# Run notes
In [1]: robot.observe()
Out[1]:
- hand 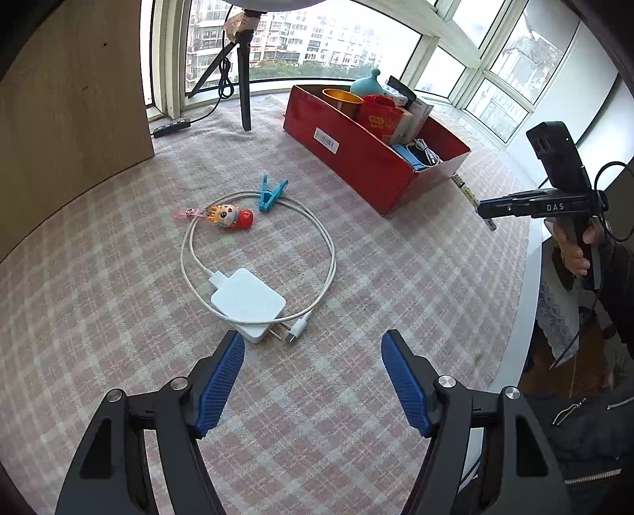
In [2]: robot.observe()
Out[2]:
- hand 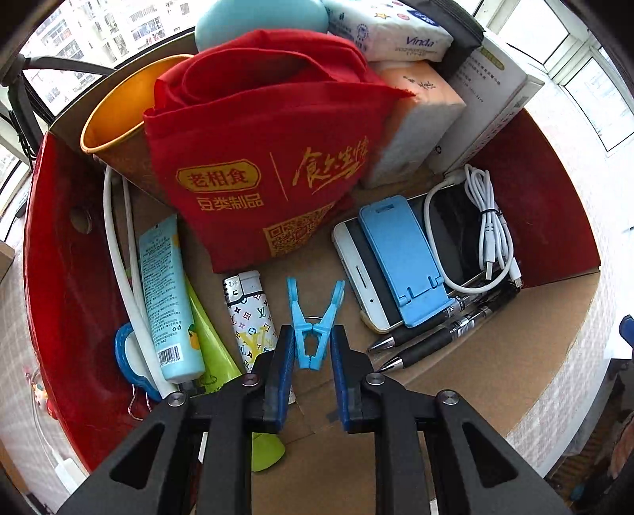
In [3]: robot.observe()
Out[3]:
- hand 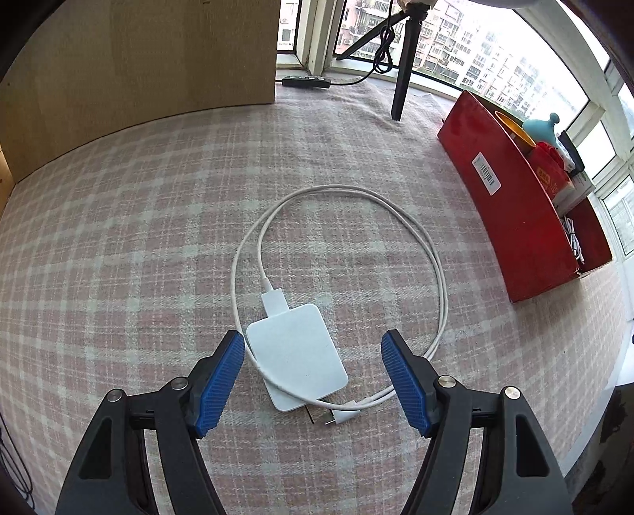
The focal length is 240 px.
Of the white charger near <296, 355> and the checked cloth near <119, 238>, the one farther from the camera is the checked cloth.
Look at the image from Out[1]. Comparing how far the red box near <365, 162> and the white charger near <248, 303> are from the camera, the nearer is the white charger.
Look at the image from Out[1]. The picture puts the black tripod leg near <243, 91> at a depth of 307 mm.
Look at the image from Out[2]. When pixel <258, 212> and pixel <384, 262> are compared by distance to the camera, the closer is pixel <258, 212>.
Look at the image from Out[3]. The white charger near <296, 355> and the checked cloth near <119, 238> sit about 177 mm from each other.
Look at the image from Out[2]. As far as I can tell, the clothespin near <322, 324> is 117 mm from the camera.
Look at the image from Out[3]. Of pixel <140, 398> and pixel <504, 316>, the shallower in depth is pixel <140, 398>.
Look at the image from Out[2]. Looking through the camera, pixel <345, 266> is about 140 mm away.
